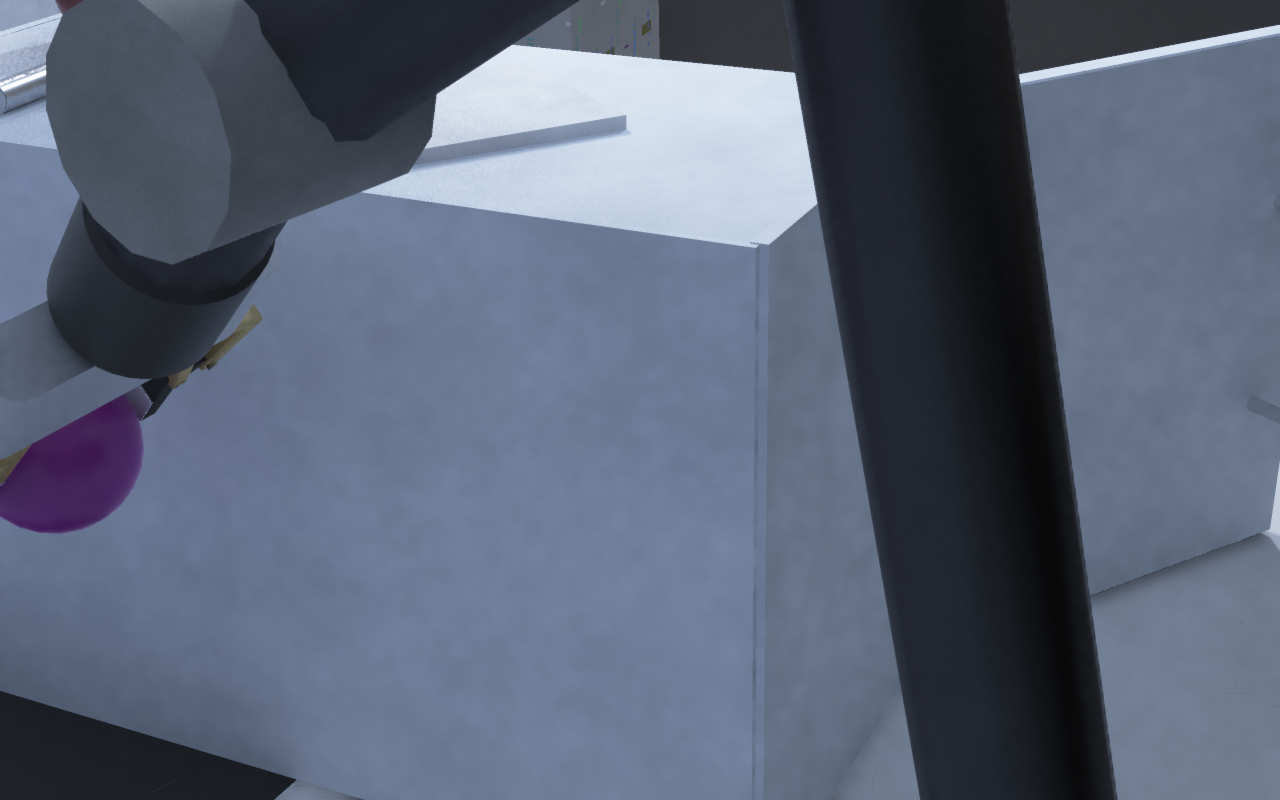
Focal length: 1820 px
lens-to-point (615, 759) distance ... 753 mm
farther object (point (976, 430) | point (306, 630)) ... point (306, 630)
point (1210, 549) depth estimate ... 1014 mm
distant one of point (988, 325), point (861, 672) ... point (861, 672)
range point (1210, 549) to point (907, 265) ... 653 mm
point (907, 265) camera range ... 423 mm
